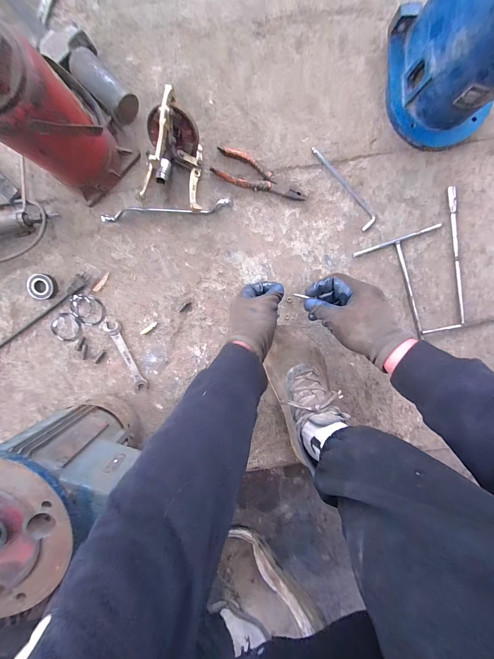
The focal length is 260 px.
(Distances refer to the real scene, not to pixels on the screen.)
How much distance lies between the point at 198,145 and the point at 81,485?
58.7cm

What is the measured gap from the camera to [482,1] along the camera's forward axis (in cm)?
33.2

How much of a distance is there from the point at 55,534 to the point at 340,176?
2.324 ft

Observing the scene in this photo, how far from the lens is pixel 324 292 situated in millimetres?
409

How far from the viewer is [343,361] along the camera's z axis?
1.847 feet

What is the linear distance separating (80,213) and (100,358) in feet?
0.961

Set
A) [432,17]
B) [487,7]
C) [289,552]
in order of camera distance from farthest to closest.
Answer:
[289,552], [432,17], [487,7]

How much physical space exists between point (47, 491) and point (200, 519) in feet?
0.590

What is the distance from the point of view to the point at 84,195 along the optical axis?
49.9cm

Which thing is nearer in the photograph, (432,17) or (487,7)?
(487,7)

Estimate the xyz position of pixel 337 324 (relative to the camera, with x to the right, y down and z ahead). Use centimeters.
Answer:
(12.7, -0.7, 36.7)

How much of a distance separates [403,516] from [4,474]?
40.5 centimetres

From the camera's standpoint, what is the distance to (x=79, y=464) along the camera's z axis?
0.365m

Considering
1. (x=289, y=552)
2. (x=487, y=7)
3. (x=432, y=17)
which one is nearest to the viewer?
(x=487, y=7)

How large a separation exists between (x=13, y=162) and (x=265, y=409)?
691 millimetres

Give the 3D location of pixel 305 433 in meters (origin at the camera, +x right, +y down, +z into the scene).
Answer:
(0.100, 0.179, 0.451)

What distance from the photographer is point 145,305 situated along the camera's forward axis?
53.8 centimetres

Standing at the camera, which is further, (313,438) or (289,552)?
(289,552)

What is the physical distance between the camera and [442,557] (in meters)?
0.182

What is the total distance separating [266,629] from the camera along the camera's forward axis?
1.455 feet

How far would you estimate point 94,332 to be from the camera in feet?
1.781

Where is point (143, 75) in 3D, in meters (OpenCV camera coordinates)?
(-0.193, -0.475, 0.489)

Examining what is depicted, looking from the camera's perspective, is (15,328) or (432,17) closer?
(432,17)
